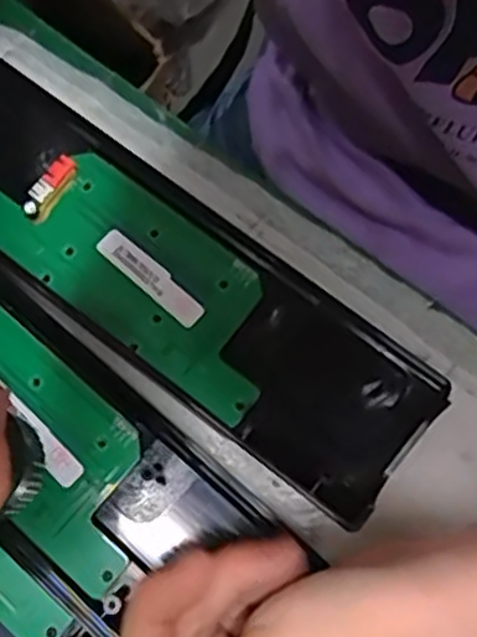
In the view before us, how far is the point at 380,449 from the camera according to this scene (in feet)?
0.964

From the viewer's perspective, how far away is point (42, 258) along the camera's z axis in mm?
299

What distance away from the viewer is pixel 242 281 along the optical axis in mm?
300

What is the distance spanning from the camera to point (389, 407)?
298 millimetres

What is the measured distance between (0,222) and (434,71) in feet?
0.554

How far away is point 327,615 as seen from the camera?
8.05 inches

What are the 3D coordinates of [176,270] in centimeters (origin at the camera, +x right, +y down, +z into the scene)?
(-2.4, -1.8, 30.1)

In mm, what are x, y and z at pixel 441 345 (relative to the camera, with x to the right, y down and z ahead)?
(78, 10, 313)

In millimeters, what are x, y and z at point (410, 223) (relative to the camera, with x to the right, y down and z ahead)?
(86, -48, 407)

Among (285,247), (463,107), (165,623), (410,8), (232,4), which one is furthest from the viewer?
(232,4)

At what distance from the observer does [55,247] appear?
30.0 centimetres

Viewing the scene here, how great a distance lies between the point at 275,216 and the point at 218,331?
0.059 meters

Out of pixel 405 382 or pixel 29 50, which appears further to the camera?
pixel 29 50

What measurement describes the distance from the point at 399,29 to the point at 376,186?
0.147 m

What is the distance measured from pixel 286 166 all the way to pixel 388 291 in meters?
0.154

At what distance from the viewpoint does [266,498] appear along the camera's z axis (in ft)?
0.968

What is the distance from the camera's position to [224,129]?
0.539m

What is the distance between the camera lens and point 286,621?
0.674 ft

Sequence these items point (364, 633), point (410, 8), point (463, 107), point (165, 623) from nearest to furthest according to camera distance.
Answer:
point (364, 633) → point (165, 623) → point (410, 8) → point (463, 107)

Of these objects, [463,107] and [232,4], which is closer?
[463,107]

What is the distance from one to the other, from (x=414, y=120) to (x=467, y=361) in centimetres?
9.4

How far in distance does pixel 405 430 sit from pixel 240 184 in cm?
11.8
